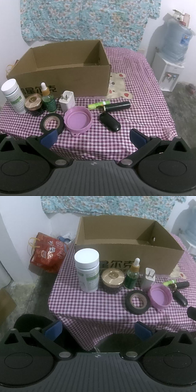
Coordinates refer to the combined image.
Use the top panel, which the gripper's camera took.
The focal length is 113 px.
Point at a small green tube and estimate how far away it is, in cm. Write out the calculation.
Pixel: (98, 104)
Edges: (87, 108), (110, 101)
Span in pixels = √((110 - 87)² + (108 - 101)²) = 24 px
True span ≈ 6.6 cm
Depth = focal length × true span / span in pixels = 113 × 6.6 / 24 = 31.1 cm
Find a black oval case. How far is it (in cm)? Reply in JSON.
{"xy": [110, 123], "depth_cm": 26.9}
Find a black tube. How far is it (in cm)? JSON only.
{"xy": [117, 106], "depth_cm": 29.7}
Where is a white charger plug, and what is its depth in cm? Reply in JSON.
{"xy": [67, 101], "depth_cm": 27.2}
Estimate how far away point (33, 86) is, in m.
0.29
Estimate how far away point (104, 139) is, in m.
0.25
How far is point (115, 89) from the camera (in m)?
0.37
